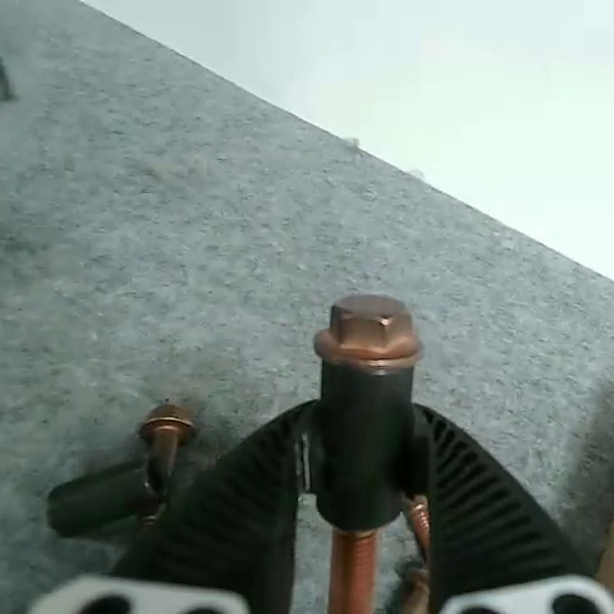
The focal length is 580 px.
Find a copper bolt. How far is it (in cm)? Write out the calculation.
Location: (352, 566)
Endpoints: (330, 571), (376, 573)
Span in the image = sqrt((376 - 330)**2 + (573 - 571)**2) = 46 px
True span ~ 1.0 cm
Depth = focal length * true span / span in the image = 580 * 1.0 / 46 = 12.6 cm
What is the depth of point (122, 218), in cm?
32.4
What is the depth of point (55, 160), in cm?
34.6
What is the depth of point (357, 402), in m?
0.12
